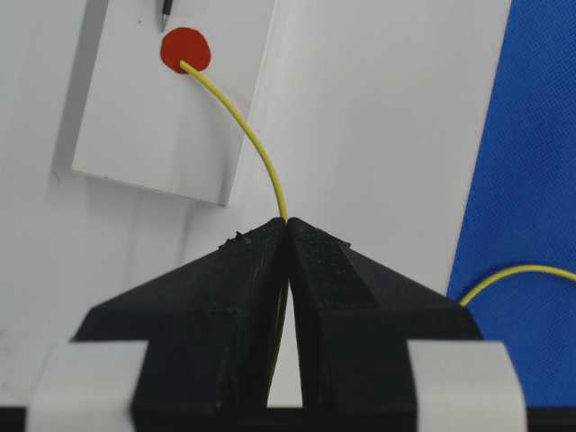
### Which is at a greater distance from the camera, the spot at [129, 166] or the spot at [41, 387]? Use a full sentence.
Between the spot at [129, 166] and the spot at [41, 387], the object deeper in the scene is the spot at [129, 166].

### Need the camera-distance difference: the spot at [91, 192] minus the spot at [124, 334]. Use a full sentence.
The difference in camera distance, the spot at [91, 192] minus the spot at [124, 334], is 13.8 cm.

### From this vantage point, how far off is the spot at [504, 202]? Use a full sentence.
From the look of it, the spot at [504, 202] is 22.4 cm from the camera.

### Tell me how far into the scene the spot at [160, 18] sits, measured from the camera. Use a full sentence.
In camera coordinates, the spot at [160, 18] has a depth of 19.0 cm.

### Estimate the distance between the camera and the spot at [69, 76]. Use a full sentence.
The camera's distance to the spot at [69, 76] comes out to 20.7 cm.

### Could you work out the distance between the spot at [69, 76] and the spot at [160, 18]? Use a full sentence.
The vector from the spot at [69, 76] to the spot at [160, 18] has a length of 4.3 cm.

